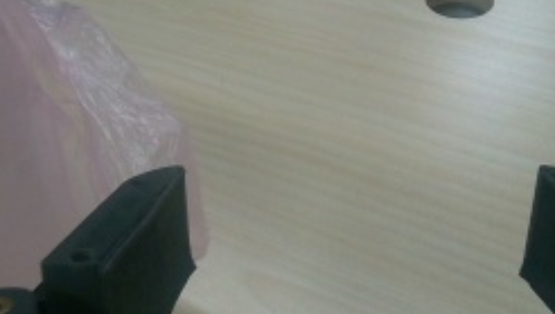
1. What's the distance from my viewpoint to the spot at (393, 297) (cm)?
21.8 cm.
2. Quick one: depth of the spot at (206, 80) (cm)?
33.7 cm.
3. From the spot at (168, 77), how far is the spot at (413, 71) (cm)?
16.6 cm.
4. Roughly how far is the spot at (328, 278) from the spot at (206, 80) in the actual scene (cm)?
16.9 cm.
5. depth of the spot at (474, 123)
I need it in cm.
28.0 cm.
